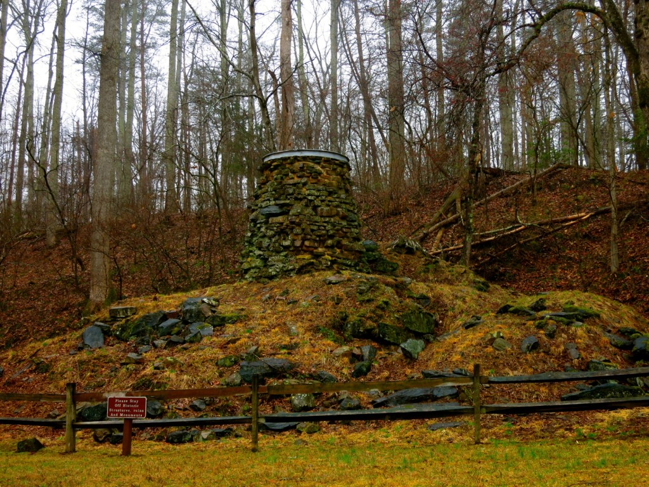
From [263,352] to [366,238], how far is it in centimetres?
860

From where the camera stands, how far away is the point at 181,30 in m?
24.5

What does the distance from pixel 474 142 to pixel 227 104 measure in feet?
31.9

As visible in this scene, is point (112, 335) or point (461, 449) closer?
point (461, 449)

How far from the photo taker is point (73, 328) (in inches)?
484

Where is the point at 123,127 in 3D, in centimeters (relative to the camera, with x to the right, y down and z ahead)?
(-1102, -637, 2942)

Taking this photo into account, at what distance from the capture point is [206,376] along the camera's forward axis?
26.8 ft

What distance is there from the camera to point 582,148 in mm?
23578

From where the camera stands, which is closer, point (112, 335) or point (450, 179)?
point (112, 335)

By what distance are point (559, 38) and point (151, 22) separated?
69.7 feet

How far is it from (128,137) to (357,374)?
23145 mm

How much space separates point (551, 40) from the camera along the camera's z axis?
11266mm

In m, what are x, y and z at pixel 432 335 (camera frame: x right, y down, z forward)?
(1.92, 1.64, 9.54)

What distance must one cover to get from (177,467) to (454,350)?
15.8 ft

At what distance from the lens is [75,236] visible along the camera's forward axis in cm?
1579

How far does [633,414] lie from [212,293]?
7891mm

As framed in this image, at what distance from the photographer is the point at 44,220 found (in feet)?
74.2

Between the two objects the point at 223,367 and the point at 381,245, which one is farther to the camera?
the point at 381,245

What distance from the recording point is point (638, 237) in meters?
13.5

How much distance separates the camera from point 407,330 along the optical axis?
949 centimetres

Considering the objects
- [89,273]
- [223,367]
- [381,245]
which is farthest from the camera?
[89,273]

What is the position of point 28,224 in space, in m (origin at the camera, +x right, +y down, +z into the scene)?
(-12.01, -0.79, 21.81)

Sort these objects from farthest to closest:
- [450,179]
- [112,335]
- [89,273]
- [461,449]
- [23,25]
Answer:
[23,25], [450,179], [89,273], [112,335], [461,449]
